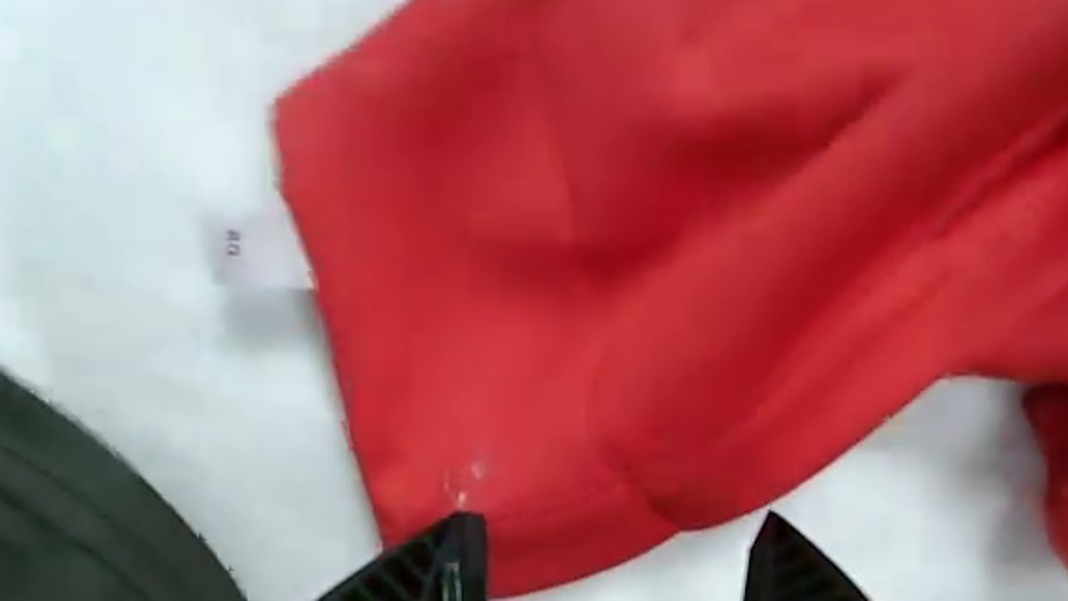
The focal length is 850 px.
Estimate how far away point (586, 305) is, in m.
0.143
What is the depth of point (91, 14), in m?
0.145
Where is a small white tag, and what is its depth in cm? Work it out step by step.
Position in the image: (256, 246)
Opposite edges: (217, 271), (300, 240)
Apparent size = sqrt((300 - 217)^2 + (271 - 240)^2) = 89 px
Physical size ≈ 1.6 cm
Distance from the camera = focal length * physical size / apparent size = 850 * 1.6 / 89 = 15.3 cm
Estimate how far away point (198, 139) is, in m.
0.146
